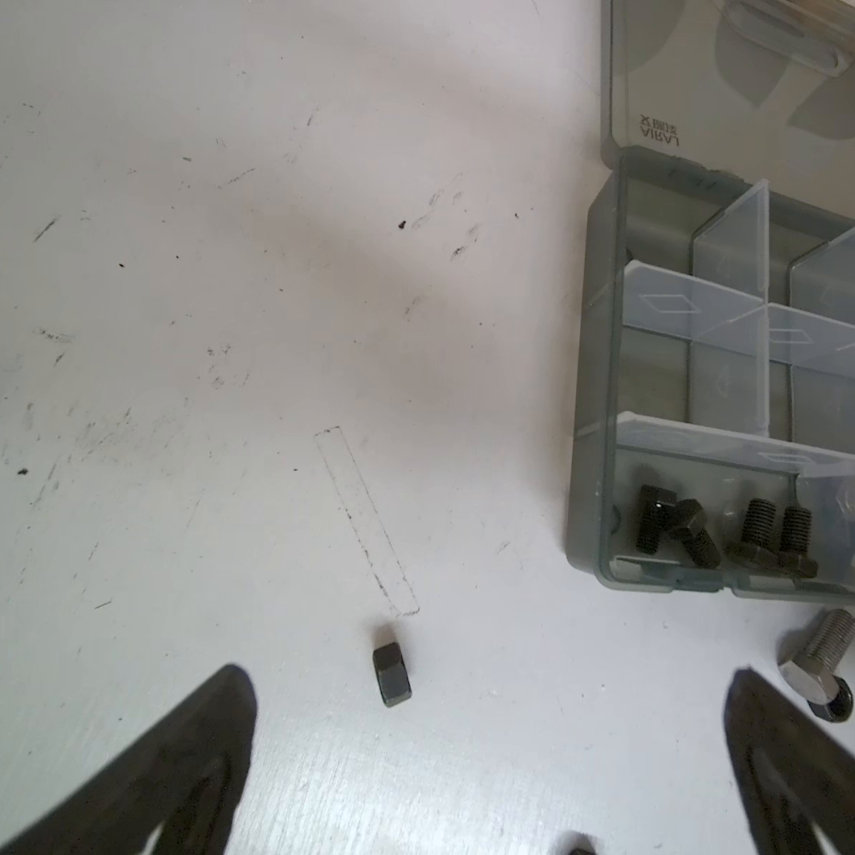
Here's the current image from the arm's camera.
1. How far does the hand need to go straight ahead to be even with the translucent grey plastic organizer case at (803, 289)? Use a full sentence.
Depth-wise, along the approach, the translucent grey plastic organizer case at (803, 289) lies in front of the fingers by 24.5 cm.
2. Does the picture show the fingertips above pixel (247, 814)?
Yes.
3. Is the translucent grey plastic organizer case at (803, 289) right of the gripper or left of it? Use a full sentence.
The side of the gripper that the translucent grey plastic organizer case at (803, 289) is on is the right.
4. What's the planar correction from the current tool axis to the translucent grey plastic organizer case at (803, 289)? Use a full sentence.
The sideways and vertical offset from the gripper's axis to the translucent grey plastic organizer case at (803, 289) is 19.9 cm to the right and 2.4 cm up.
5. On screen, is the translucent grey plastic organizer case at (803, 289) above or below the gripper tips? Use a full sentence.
In the picture, the translucent grey plastic organizer case at (803, 289) is above the gripper tips.
